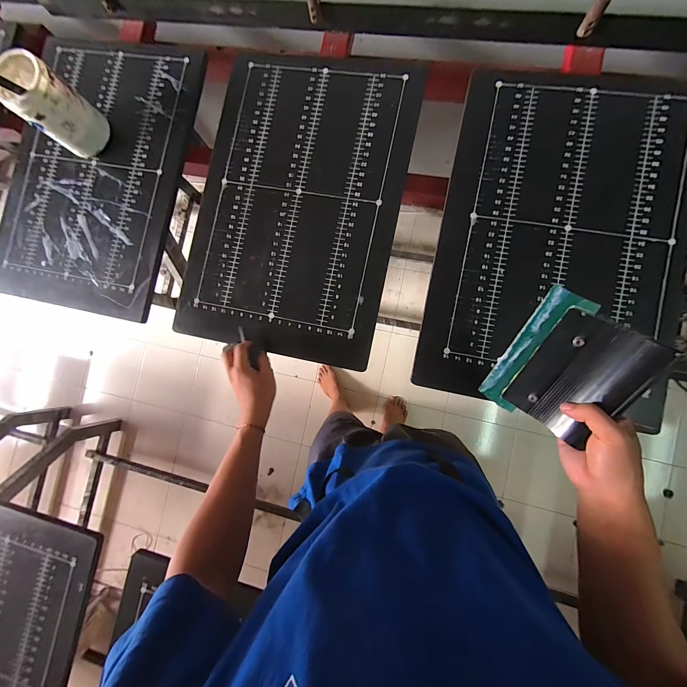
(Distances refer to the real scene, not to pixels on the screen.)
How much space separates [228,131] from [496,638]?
0.848 metres

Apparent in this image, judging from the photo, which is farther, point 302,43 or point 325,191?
point 302,43

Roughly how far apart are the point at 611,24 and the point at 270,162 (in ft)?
2.597

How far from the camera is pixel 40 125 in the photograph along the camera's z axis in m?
0.562

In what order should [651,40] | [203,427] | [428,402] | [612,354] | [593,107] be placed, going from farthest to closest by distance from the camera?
1. [203,427]
2. [428,402]
3. [651,40]
4. [593,107]
5. [612,354]

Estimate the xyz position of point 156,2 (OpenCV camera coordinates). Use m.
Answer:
(-0.434, -0.793, 0.684)

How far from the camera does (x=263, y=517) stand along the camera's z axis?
1449mm

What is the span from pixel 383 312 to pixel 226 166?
0.954 m

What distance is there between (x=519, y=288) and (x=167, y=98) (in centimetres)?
83.1

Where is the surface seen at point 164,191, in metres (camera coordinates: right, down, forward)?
(-0.384, -0.327, 0.632)

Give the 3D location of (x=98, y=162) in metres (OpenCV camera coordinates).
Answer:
(-0.536, -0.398, 0.645)

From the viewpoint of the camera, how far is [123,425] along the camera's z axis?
5.424 feet

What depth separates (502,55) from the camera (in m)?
0.643

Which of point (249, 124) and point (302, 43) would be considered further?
point (302, 43)

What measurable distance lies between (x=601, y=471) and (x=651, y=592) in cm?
11.3

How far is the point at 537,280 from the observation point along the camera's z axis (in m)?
0.522

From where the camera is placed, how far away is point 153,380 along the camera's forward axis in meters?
1.625

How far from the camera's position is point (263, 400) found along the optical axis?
501 millimetres

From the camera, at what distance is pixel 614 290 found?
0.503 meters

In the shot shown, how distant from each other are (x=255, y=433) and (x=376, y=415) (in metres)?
0.986

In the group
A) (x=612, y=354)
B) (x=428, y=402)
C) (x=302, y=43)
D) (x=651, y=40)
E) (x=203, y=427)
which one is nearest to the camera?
(x=612, y=354)

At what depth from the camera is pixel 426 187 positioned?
63.7 centimetres

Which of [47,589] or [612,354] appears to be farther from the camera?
[47,589]
